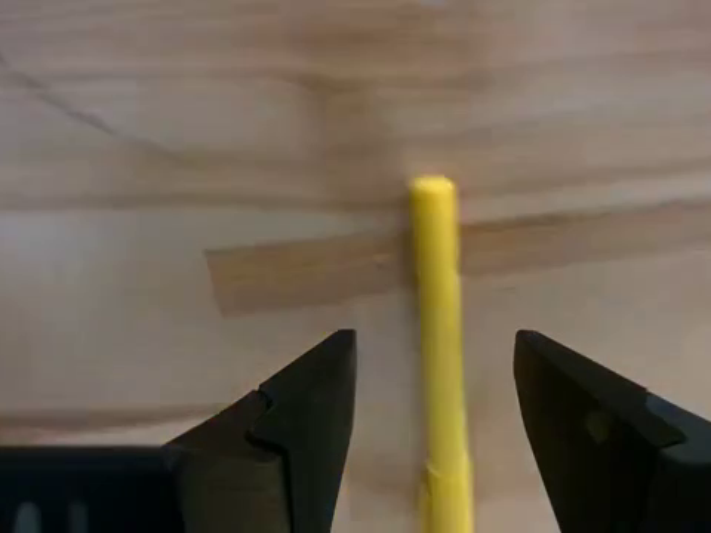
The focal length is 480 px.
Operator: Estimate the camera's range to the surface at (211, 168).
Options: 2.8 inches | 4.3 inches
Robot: 4.3 inches
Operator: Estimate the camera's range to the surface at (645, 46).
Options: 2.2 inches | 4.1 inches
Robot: 4.1 inches
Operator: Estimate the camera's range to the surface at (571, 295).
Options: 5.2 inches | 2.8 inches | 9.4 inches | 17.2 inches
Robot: 5.2 inches
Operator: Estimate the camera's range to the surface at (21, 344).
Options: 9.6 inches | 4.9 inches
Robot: 4.9 inches
